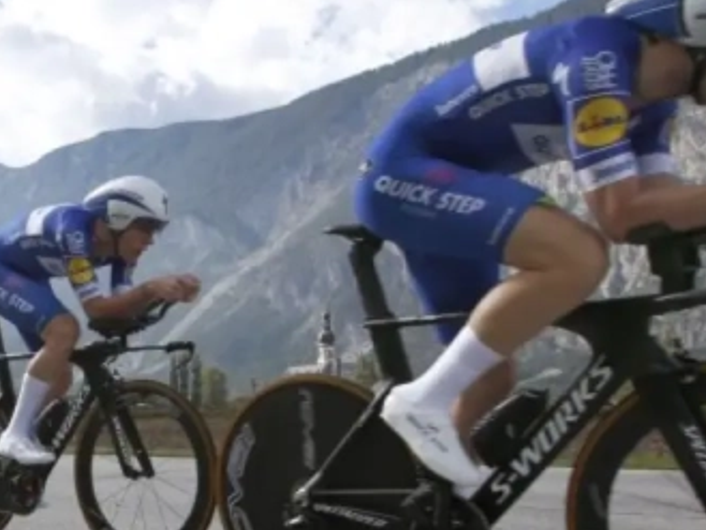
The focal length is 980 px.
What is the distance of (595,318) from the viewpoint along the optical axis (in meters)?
3.03

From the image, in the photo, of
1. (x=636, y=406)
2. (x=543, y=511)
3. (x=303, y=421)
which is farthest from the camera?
(x=543, y=511)

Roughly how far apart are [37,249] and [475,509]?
3.41m

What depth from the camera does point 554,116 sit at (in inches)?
126

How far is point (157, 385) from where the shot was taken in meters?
5.03

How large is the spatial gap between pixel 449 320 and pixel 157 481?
8.03 feet

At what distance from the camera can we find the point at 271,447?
3818mm

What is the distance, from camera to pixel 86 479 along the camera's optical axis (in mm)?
5146

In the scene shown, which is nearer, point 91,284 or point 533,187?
point 533,187

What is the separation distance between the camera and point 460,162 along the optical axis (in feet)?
11.0

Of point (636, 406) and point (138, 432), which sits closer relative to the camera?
point (636, 406)

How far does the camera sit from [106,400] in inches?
209

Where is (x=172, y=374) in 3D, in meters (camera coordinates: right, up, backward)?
(-1.08, -0.65, -5.75)

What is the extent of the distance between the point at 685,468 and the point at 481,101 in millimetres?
1262

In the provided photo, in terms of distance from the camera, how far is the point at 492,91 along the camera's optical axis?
3205 mm

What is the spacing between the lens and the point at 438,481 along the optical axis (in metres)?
3.17

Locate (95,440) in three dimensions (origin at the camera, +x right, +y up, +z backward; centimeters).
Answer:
(-144, -98, -533)

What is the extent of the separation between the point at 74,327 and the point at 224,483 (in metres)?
1.93

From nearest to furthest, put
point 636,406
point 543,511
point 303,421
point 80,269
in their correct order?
1. point 636,406
2. point 303,421
3. point 80,269
4. point 543,511

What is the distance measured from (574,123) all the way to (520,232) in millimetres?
357

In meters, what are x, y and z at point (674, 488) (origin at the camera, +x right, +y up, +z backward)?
(0.84, -0.59, -2.71)

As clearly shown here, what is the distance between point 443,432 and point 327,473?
648 mm

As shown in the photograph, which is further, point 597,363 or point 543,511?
point 543,511
